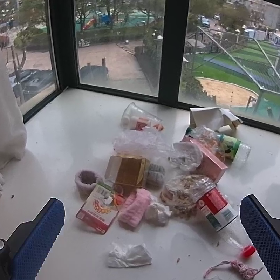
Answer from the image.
object width the red-and-white packet at (97, 209) (cm): 8.2
direct distance the red label at (218, 209)–the brown carton at (127, 172) (cm): 24.9
the crumpled tissue at (129, 256) or the red-and-white packet at (97, 209) farther away: red-and-white packet
